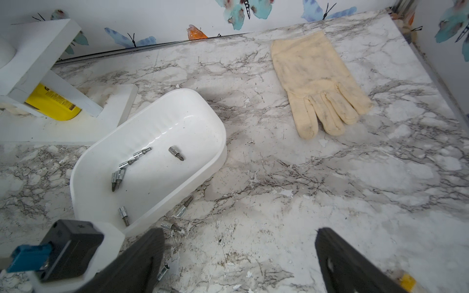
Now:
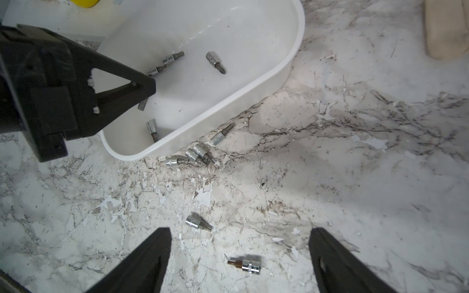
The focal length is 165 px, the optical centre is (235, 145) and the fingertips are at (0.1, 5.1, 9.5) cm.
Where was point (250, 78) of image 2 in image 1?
[202, 161]
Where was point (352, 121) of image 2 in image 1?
[270, 180]
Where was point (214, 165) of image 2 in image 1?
[180, 234]
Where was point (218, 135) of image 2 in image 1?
[181, 208]
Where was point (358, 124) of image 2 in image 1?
[274, 182]
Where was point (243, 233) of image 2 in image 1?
[209, 290]
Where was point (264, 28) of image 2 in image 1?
[208, 128]
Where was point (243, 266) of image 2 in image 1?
out of view
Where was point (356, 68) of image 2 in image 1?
[266, 147]
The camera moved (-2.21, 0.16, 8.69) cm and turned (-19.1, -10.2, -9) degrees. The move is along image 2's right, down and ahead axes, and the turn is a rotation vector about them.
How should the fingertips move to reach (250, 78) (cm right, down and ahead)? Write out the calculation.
In image 1: (202, 161)
Lens distortion: small, but non-square pixels can throw off triangulation
Estimated depth ≈ 21.5 cm
Right of the camera ≈ 1.9 cm
Down from the camera ≈ -8.2 cm
Offset = (right, down, depth) − fingertips = (1.9, -8.2, 21.5) − (0.1, 5.1, 9.5) = (1.8, -13.3, 12.0) cm
Between the fingers? no
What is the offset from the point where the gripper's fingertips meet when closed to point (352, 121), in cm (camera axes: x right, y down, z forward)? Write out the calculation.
In image 1: (270, 180)
Lens distortion: small
Corrected for the turn = (270, 180) rotated by (19.1, 10.2, 9) degrees = (299, 132)
Parallax in x = 299 − 352 = -53 px
Pixels from centre = 299 − 235 = 64 px
Depth = (focal length × move right − pixels from centre × move ahead) ÷ parallax = (165 × (-2.21) − 64 × 8.69) ÷ (-53) = (-364.65 − 556.16) ÷ (-53) = -920.81 ÷ (-53) = 17.4 cm
Right of the camera = (x − centre x) × depth ÷ focal length = (352 − 235) × 17.4 ÷ 165 = 12.3 cm
Down from the camera = (y − centre y) × depth ÷ focal length = (121 − 145) × 17.4 ÷ 165 = -2.5 cm
Offset = (right, down, depth) − fingertips = (12.3, -2.5, 17.4) − (0.1, 5.1, 9.5) = (12.2, -7.6, 7.9) cm
Between the fingers? no
